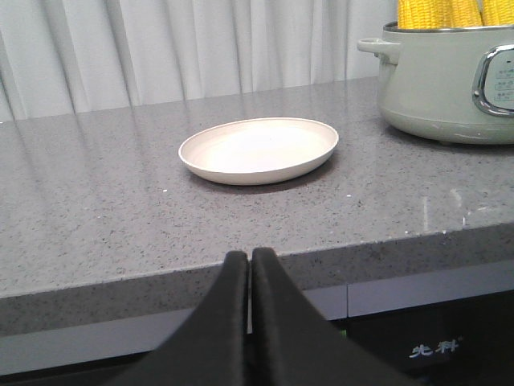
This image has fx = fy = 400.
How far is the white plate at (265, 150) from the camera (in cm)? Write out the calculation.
Actual span ≈ 18.6 cm
Opposite edges: (182, 161), (337, 141)
Apparent span = sqrt((337 - 182)^2 + (161 - 141)^2) = 156 px
Depth = focal length * actual span / apparent span = 400 * 18.6 / 156 = 47.7 cm
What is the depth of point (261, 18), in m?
0.852
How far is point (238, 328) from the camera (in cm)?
7.8
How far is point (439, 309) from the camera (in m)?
0.375
